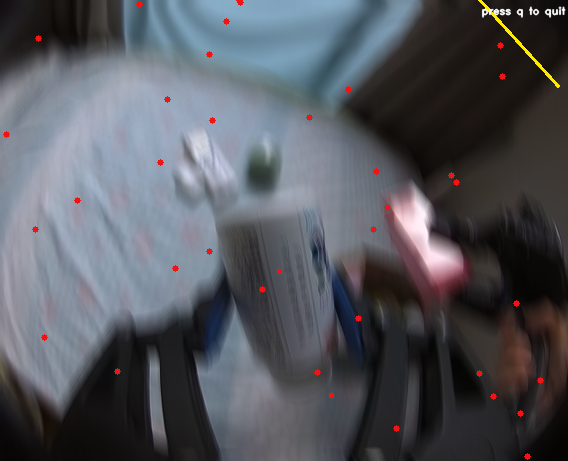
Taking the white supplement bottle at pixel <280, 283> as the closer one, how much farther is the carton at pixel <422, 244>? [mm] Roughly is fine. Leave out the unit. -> 75
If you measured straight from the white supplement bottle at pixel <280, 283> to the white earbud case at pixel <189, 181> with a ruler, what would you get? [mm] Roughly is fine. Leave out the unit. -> 361
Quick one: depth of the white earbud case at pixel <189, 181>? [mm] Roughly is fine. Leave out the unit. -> 382
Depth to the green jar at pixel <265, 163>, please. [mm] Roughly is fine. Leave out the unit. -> 434
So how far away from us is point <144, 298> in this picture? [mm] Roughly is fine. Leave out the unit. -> 287
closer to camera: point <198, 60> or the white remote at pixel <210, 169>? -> white remote at pixel <210, 169>
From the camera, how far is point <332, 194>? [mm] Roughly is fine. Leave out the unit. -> 521
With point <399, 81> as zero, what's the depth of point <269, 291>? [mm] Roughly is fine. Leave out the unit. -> -488
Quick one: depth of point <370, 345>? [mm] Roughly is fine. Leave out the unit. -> 64
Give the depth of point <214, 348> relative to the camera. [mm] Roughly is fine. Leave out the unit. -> 72
